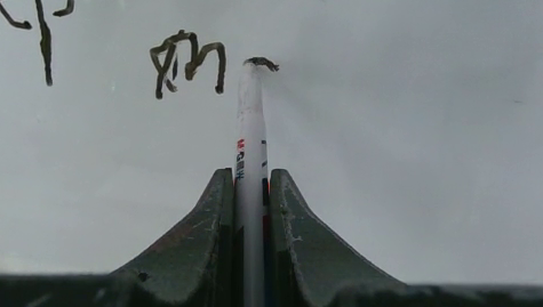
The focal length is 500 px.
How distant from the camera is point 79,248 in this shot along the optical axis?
0.299 metres

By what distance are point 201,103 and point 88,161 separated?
2.96 inches

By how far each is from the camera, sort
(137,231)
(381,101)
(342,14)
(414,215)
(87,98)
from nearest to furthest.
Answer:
(342,14) < (381,101) < (87,98) < (414,215) < (137,231)

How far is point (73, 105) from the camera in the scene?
0.211m

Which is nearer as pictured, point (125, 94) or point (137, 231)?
point (125, 94)

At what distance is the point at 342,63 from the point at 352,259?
4.23 inches

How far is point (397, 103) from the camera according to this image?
18.5 cm

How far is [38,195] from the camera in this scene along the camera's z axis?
26.5 cm

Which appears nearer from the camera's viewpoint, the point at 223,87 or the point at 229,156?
the point at 223,87

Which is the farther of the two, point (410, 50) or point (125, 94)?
point (125, 94)

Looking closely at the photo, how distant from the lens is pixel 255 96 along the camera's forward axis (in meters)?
0.171

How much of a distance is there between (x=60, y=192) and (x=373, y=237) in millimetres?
162

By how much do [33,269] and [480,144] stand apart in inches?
11.20

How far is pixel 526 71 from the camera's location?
0.550 ft

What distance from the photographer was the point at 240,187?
4.66 inches

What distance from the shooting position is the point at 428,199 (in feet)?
0.733

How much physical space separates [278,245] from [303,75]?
10.6 cm

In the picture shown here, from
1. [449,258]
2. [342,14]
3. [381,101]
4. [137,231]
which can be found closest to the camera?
[342,14]

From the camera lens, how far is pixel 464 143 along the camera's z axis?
19.6 centimetres

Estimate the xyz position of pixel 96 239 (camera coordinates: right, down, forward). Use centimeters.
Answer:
(-10.0, 4.9, 28.8)

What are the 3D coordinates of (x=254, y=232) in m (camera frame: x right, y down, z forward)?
(-0.003, 0.016, 0.100)

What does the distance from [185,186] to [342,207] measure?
75 millimetres

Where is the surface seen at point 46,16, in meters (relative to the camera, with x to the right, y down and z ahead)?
(-0.083, -0.051, 0.178)
